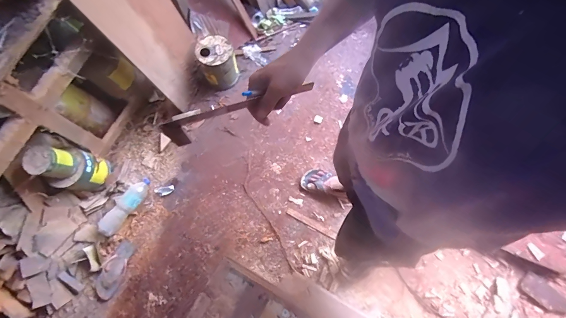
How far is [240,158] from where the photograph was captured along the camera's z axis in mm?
1373

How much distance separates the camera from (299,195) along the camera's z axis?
52.13 inches

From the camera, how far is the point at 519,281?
1215 mm

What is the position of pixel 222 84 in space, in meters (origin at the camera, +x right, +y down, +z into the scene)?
(-0.293, -0.362, 1.404)

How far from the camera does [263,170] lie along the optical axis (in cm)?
135.6

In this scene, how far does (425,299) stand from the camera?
1203 mm

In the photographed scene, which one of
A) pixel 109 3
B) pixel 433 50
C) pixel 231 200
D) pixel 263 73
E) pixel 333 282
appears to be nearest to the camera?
pixel 433 50

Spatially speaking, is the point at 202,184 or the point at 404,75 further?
the point at 202,184

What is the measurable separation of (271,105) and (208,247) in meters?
0.981

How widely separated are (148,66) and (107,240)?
2.533ft

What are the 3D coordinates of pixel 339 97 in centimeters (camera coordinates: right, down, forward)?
(28.1, -30.6, 145.1)

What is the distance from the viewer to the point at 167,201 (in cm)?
133.5

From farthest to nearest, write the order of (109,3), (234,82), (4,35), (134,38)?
(234,82) → (134,38) → (109,3) → (4,35)

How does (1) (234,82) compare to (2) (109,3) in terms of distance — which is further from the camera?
(1) (234,82)

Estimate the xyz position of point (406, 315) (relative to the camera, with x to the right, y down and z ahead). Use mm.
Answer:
(507, 640, 1190)

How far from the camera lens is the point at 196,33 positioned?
141.4cm

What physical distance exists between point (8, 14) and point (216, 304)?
85.1cm

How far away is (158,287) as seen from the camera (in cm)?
123.6

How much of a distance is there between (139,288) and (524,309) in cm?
160.3

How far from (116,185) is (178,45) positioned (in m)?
0.697

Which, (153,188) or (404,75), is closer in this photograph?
(404,75)

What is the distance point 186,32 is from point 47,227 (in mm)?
1044

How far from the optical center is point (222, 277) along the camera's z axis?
50.0 cm
